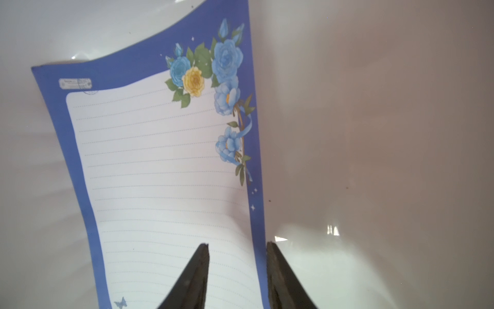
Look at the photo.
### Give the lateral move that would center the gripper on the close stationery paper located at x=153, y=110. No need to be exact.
0.06m to the left.

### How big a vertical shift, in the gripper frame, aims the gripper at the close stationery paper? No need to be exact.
0.06m up.

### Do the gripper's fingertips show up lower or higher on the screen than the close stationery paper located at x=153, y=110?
Lower.

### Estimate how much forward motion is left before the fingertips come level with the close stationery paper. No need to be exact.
Roughly 0.06m.

